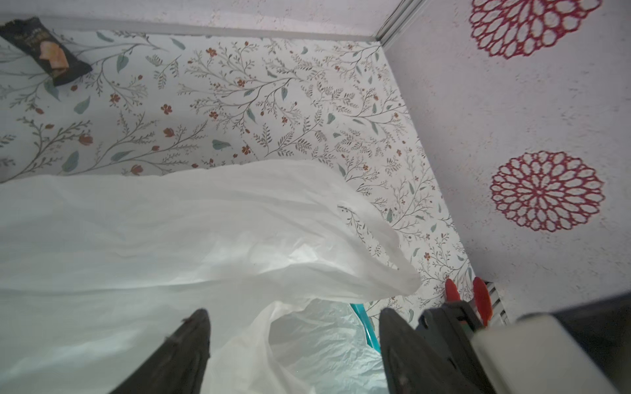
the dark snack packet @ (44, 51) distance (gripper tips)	0.447 m
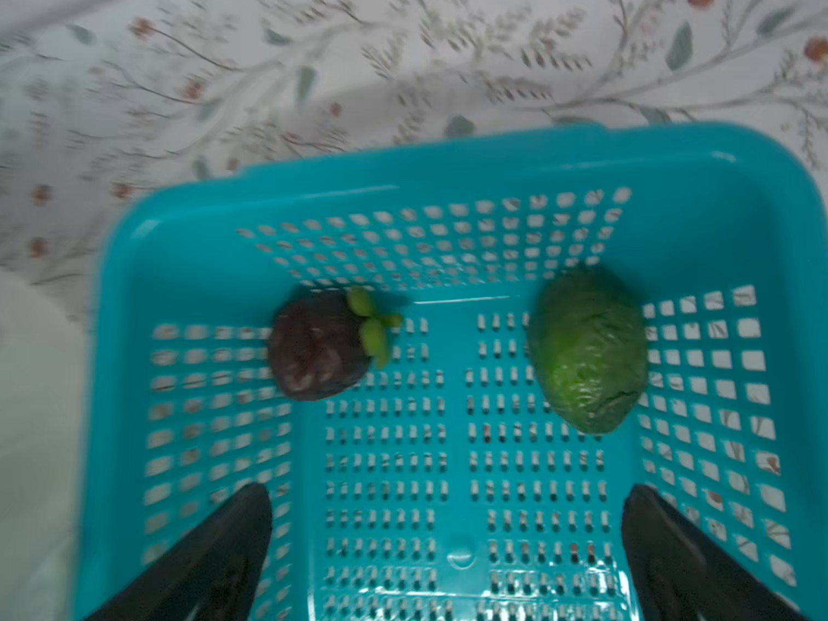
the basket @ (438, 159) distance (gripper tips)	0.103 m
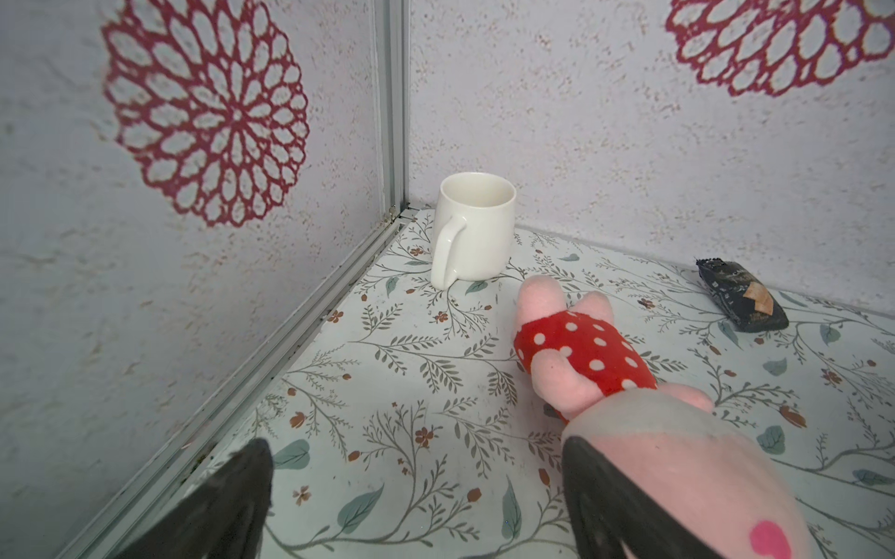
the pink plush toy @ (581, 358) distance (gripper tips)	0.146 m
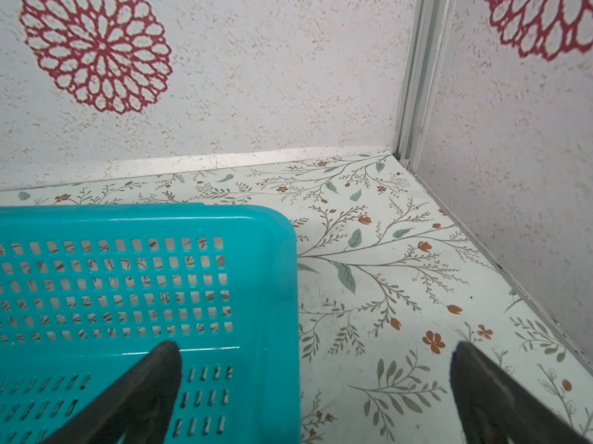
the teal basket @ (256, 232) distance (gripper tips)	0.103 m
